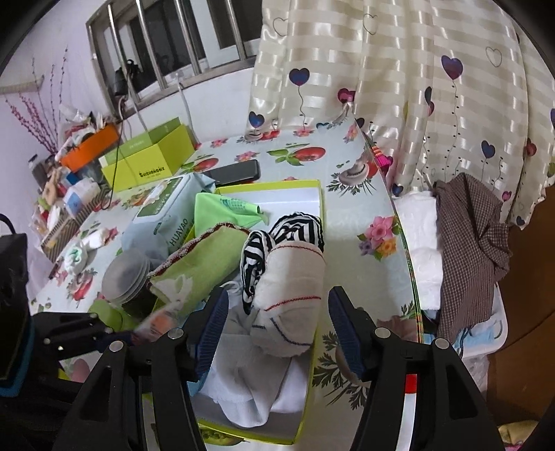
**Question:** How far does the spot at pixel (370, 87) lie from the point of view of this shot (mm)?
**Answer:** 357

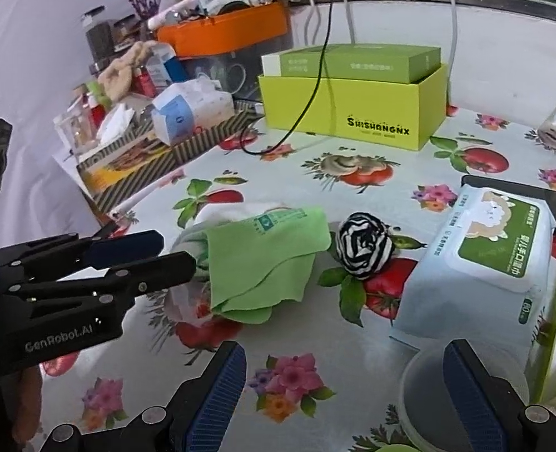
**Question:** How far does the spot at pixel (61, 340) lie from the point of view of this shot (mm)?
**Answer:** 118

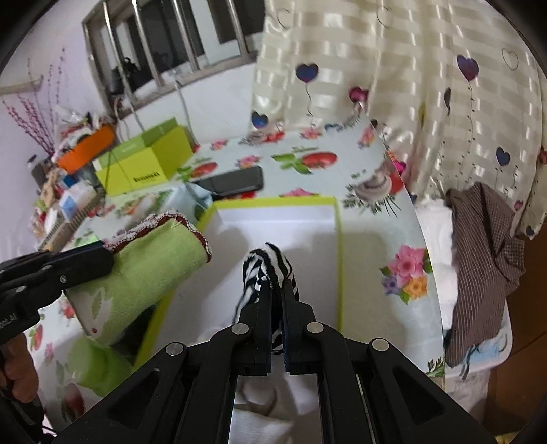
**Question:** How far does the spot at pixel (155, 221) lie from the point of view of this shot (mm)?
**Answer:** 137

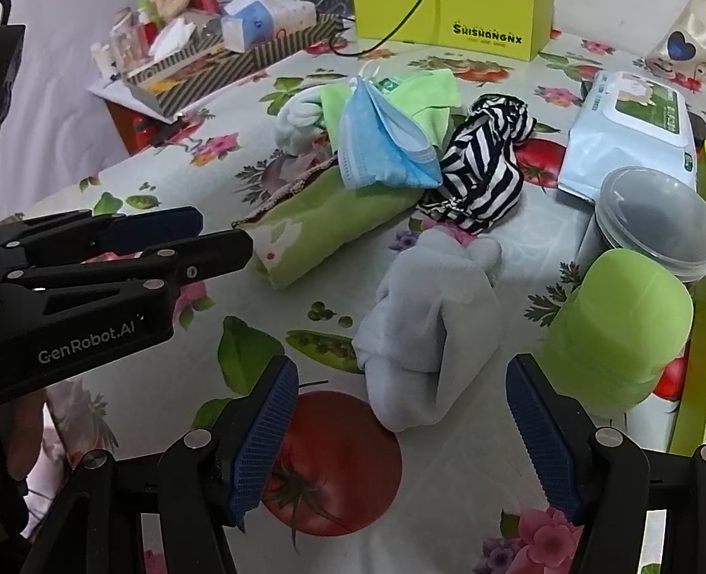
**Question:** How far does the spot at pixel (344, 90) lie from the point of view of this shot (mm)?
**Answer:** 248

